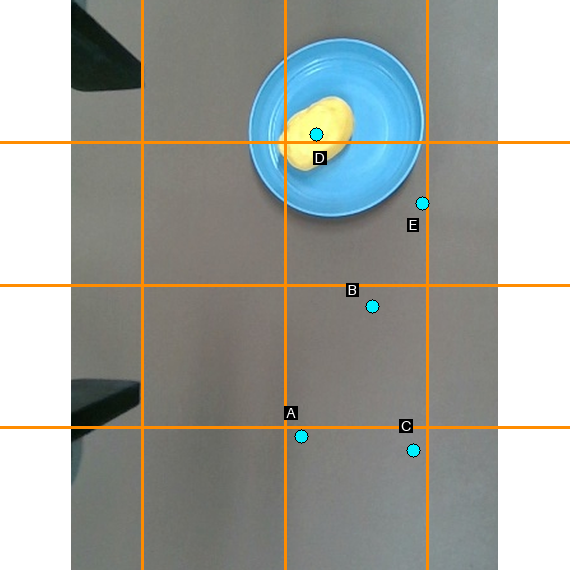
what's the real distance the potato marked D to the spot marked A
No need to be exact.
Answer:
34 cm
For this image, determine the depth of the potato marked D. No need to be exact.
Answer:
52 cm
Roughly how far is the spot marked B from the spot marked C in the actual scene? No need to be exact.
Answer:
17 cm
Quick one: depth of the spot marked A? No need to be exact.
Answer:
58 cm
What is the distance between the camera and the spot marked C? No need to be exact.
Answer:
55 cm
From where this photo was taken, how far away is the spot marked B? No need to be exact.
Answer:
56 cm
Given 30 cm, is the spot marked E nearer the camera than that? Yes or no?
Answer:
No
